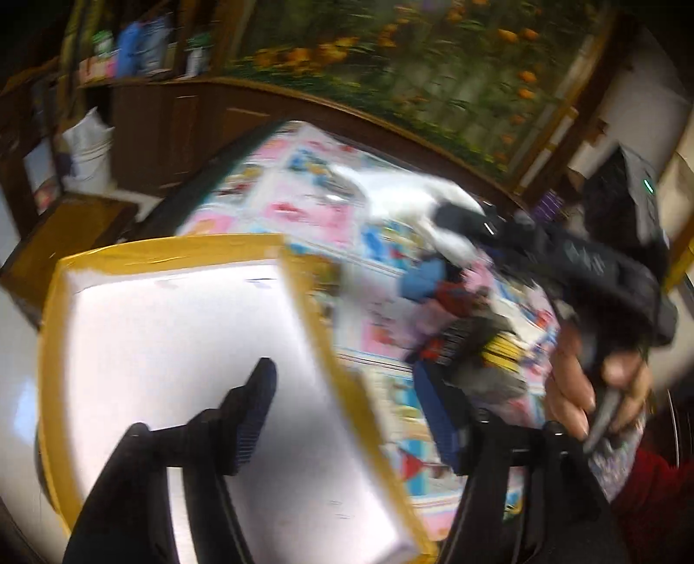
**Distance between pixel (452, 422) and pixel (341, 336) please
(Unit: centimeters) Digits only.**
19.8

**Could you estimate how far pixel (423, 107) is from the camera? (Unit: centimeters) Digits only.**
112.3

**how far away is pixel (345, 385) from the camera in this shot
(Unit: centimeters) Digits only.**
19.0

